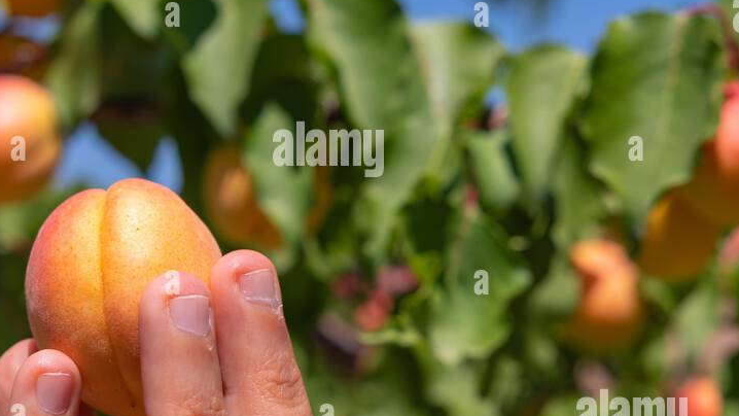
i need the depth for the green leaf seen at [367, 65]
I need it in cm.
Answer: 45.3
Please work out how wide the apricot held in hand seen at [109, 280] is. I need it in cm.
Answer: 4.8
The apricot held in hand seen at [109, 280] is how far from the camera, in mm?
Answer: 303
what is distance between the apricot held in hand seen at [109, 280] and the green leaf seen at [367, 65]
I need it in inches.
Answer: 6.8
